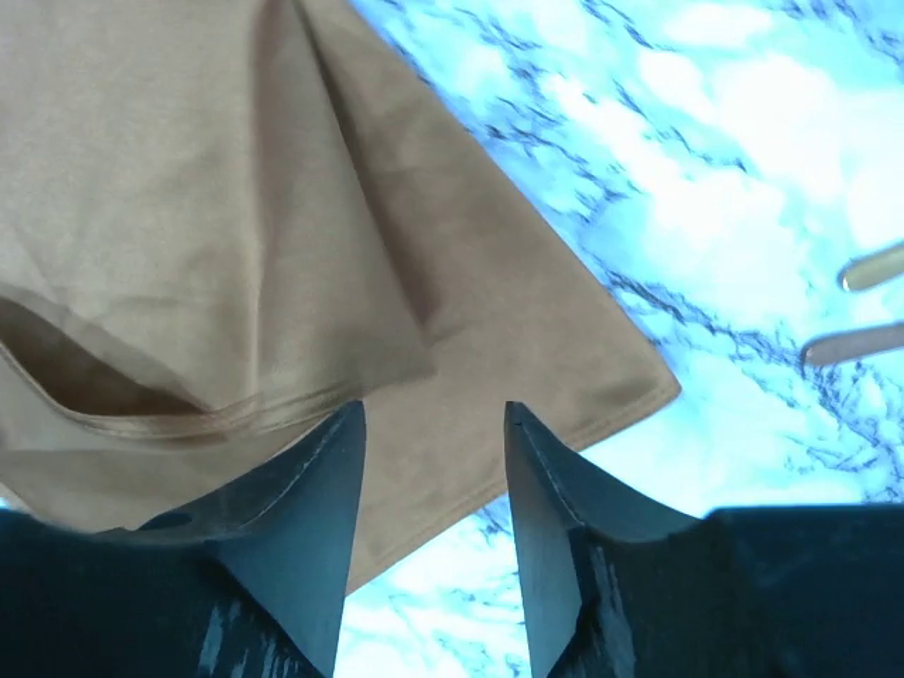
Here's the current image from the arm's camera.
With respect to the fingers, the brown napkin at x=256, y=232 is located on the left.
For the fingertips to be even with the brown napkin, the arm must advance 6.6 centimetres.
